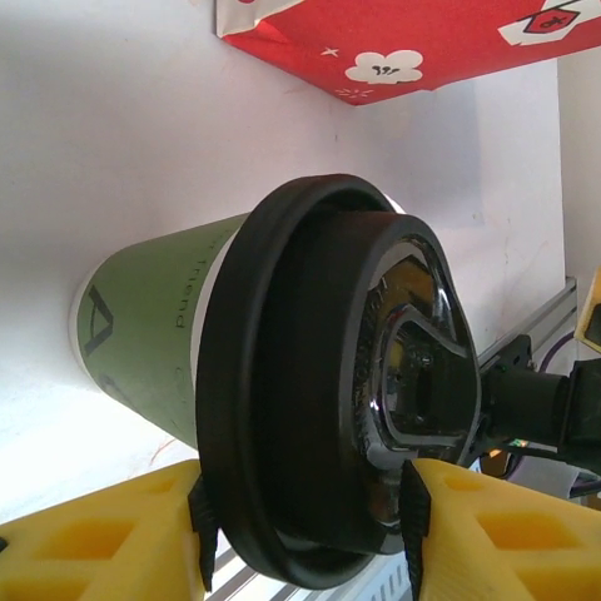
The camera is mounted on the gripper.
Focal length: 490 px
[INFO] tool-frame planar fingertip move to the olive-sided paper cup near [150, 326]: left 4.0 centimeters and up 1.2 centimeters
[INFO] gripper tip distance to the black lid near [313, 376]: 2.4 centimeters
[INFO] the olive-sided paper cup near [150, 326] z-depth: 12.5 centimeters
